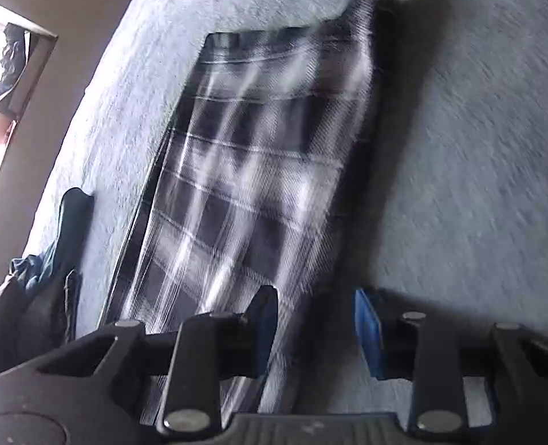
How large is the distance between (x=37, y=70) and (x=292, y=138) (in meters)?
1.594

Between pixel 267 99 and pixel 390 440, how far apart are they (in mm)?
205

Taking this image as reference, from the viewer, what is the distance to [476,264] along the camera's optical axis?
0.418 feet

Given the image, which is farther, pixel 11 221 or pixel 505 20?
pixel 11 221

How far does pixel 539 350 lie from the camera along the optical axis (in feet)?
0.228

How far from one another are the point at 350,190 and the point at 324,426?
12.4 cm

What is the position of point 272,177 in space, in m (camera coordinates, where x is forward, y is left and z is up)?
(0.205, 0.001, 0.021)

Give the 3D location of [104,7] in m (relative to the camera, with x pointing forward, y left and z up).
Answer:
(1.286, 0.613, 0.745)

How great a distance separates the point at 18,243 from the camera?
147.9 centimetres

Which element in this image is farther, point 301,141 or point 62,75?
point 62,75

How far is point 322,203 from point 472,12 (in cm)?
10.6

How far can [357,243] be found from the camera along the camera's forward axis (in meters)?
0.166

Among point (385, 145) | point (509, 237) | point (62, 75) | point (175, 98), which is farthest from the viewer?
point (62, 75)

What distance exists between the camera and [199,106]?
29.7 cm

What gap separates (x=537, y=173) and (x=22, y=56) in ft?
6.016

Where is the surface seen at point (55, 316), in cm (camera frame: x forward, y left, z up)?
(42.4, 24.4, -10.5)

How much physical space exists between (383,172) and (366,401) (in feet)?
0.291

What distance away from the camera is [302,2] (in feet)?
0.832

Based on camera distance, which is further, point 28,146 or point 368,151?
point 28,146

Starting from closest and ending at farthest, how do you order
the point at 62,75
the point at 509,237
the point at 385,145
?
the point at 509,237
the point at 385,145
the point at 62,75

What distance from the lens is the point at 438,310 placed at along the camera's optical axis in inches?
5.23

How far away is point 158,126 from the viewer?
14.10 inches

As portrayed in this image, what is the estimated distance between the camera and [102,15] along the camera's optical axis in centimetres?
129.9
